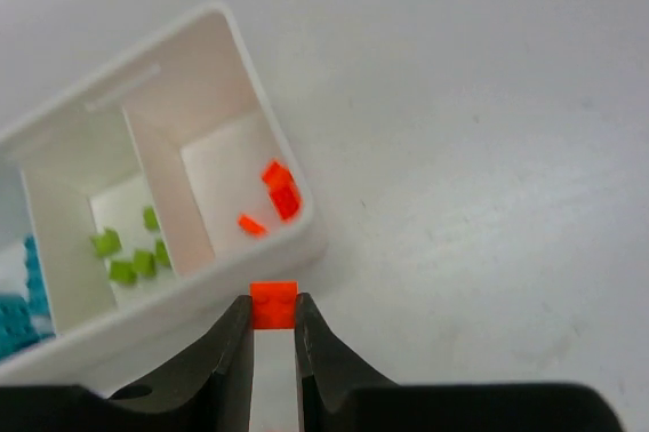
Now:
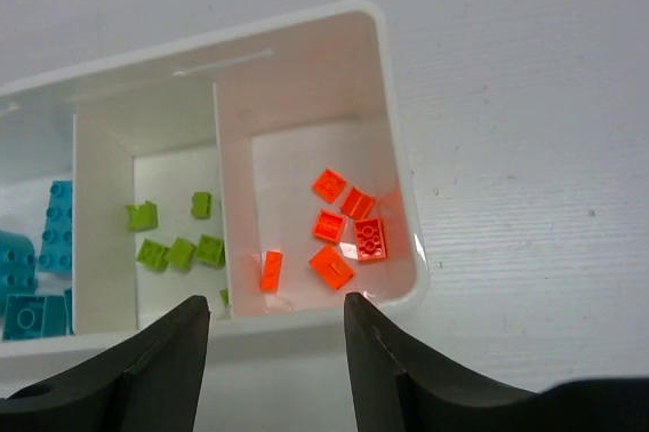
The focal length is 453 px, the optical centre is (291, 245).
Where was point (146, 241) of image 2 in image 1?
[113, 262]
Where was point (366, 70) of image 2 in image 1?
[241, 59]
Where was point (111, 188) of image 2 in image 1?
[71, 225]
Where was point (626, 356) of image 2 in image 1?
[540, 231]
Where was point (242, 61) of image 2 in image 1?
[139, 83]
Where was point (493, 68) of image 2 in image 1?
[362, 29]
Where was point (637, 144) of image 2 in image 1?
[497, 53]
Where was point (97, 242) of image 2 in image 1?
[67, 271]
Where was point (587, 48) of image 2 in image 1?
out of view
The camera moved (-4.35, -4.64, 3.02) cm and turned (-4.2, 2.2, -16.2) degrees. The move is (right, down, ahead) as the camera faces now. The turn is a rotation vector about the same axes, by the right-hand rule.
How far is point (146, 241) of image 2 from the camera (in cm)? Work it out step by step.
Match in image 1: (113, 262)
Lens distortion: small
Without the rotation = (113, 262) rotated by (4.2, -2.2, 16.2) degrees = (99, 175)
Disparity in y = 175 − 241 = -66 px
Pixels from centre = 175 − 245 = -70 px
Depth = (focal length × move down − pixels from centre × move ahead) / disparity = (453 × (-4.64) − (-70) × 3.02) / (-66) = (-2101.92 − (-211.4)) / (-66) = -1890.52 / (-66) = 28.6 cm
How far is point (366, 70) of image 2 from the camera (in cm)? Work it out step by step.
Match in image 1: (241, 59)
Lens distortion: small
Without the rotation = (241, 59) rotated by (4.2, -2.2, 16.2) degrees = (282, 9)
Disparity in x = 282 − 366 = -84 px
Pixels from centre = 282 − 291 = -9 px
Depth = (focal length × move right − pixels from centre × move ahead) / disparity = (453 × (-4.35) − (-9) × 3.02) / (-84) = (-1970.55 − (-27.18)) / (-84) = -1943.37 / (-84) = 23.1 cm
